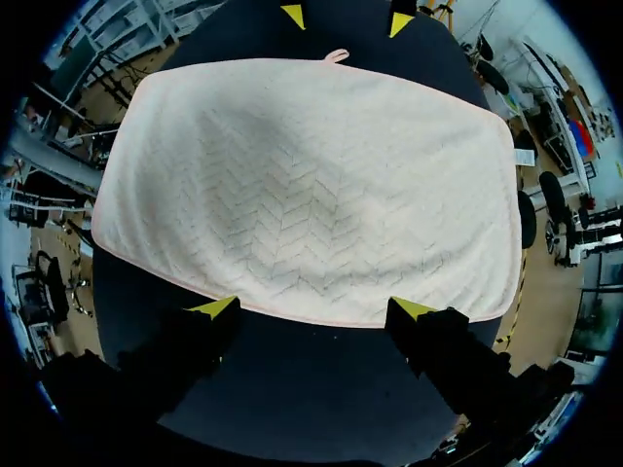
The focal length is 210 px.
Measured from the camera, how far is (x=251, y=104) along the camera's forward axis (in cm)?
22.1

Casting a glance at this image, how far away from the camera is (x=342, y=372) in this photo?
192 mm

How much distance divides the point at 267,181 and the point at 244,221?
0.048 meters

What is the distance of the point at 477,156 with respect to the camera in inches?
8.74

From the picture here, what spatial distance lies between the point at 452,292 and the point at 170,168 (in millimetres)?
384

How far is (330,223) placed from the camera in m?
0.205

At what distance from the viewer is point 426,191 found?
0.212m

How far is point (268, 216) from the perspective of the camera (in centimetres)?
20.5

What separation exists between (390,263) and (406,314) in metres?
0.126

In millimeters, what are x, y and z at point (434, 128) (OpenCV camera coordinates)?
(163, -140, 223)

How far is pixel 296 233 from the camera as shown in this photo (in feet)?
0.668

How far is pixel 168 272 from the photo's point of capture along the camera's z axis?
0.627 feet

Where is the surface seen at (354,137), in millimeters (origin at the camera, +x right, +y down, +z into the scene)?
(44, -108, 217)

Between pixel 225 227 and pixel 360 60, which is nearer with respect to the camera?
pixel 225 227

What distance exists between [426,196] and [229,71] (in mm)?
339

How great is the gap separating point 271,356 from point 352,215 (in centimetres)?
17.8

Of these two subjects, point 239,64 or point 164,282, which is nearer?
point 164,282

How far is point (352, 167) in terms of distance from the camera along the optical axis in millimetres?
213

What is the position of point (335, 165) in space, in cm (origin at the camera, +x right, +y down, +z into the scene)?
(2.0, -7.0, 21.3)

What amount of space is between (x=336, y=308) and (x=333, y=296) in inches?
0.53
